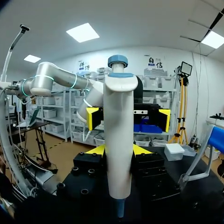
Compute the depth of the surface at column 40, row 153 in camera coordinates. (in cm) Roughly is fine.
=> In this image, the depth of the surface at column 40, row 153 is roughly 129 cm.
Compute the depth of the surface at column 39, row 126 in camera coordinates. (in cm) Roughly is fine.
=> In this image, the depth of the surface at column 39, row 126 is roughly 118 cm.
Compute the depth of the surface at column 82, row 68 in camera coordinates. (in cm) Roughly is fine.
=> In this image, the depth of the surface at column 82, row 68 is roughly 267 cm.
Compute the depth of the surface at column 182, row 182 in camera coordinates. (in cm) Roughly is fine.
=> In this image, the depth of the surface at column 182, row 182 is roughly 27 cm.
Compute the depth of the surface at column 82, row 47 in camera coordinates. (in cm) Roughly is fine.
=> In this image, the depth of the surface at column 82, row 47 is roughly 230 cm.
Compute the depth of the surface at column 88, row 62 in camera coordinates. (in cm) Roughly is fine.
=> In this image, the depth of the surface at column 88, row 62 is roughly 260 cm.
